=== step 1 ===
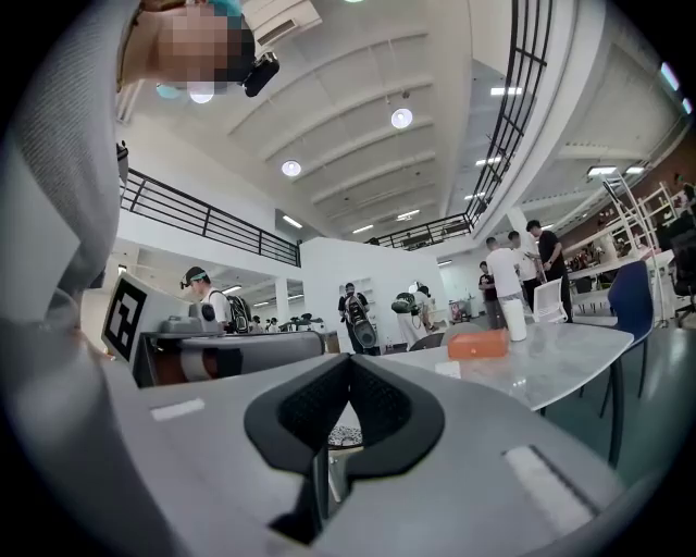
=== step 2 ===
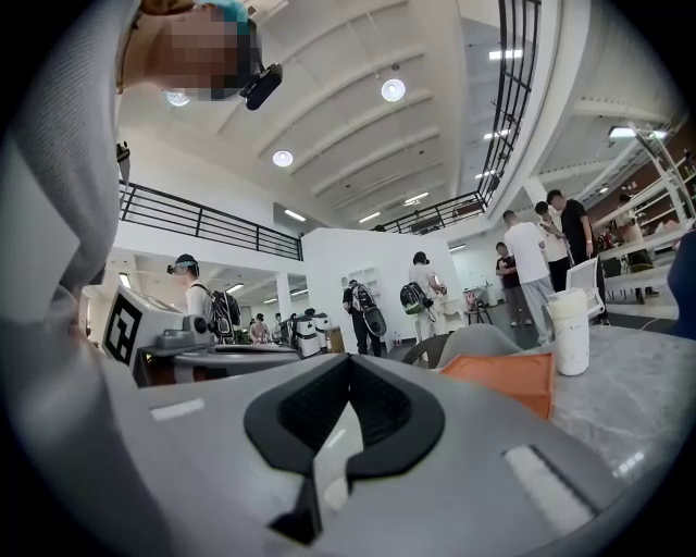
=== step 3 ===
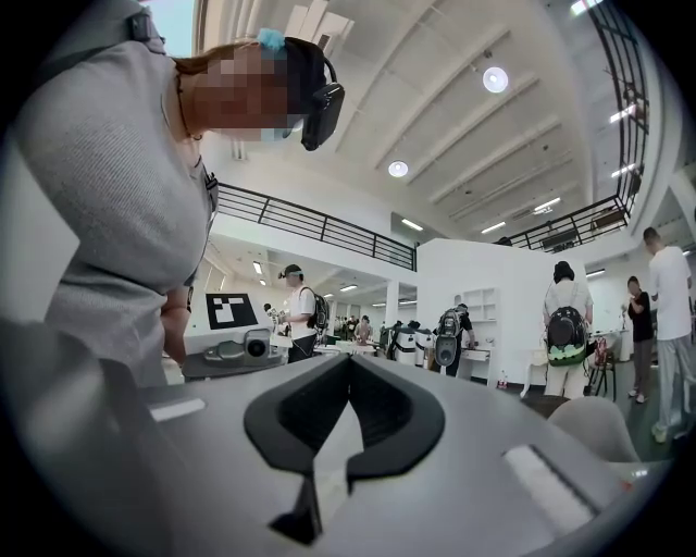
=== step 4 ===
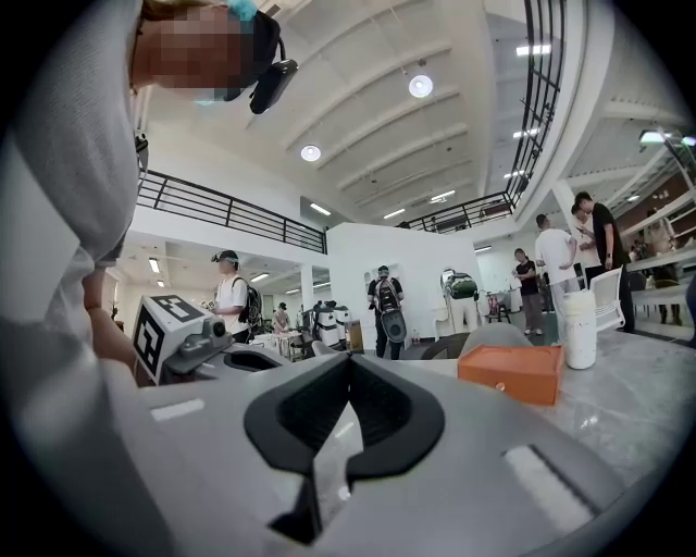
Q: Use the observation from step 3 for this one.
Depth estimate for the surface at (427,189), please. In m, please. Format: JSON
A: {"answer_m": 5.55}
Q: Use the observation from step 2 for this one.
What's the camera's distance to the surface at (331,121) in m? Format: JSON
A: {"answer_m": 3.81}
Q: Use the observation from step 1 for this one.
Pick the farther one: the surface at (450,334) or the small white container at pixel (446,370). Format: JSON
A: {"answer": "surface at (450,334)"}
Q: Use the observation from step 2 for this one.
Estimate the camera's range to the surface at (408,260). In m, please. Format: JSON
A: {"answer_m": 3.52}
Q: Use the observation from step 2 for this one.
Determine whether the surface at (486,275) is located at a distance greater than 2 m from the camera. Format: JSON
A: {"answer": true}
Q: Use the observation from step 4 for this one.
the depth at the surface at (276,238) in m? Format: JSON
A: {"answer_m": 4.01}
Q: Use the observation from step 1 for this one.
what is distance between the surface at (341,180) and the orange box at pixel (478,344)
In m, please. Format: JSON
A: {"answer_m": 6.82}
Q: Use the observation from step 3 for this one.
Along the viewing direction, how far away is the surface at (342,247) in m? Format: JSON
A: {"answer_m": 3.92}
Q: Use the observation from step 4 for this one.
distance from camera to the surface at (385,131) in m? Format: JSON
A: {"answer_m": 4.29}
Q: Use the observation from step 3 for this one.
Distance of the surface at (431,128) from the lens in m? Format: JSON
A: {"answer_m": 3.48}
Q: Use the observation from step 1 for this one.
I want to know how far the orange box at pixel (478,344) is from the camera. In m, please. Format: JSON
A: {"answer_m": 0.53}
